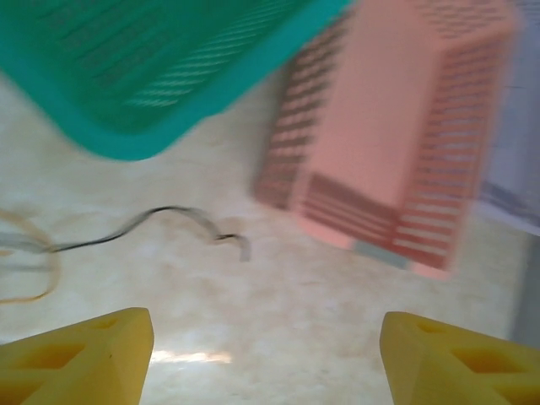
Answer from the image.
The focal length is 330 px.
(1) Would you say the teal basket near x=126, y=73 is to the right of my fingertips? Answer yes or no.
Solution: No
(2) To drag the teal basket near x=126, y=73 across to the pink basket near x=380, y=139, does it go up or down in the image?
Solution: Down
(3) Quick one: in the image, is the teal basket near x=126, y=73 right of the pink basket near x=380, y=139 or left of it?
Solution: Left
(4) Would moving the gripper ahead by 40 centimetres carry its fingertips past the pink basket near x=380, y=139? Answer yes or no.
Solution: Yes
